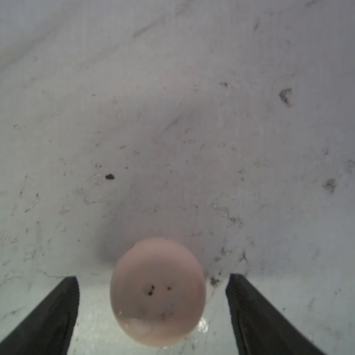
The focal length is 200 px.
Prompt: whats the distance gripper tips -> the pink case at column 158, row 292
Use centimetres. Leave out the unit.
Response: 1.0

